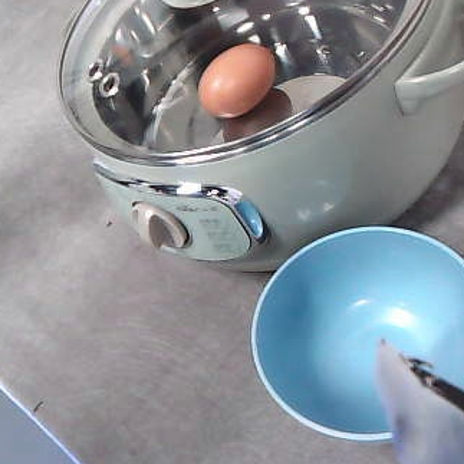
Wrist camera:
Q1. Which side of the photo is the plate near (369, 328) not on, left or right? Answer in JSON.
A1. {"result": "left"}

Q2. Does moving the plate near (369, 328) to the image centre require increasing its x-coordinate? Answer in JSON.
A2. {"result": "no"}

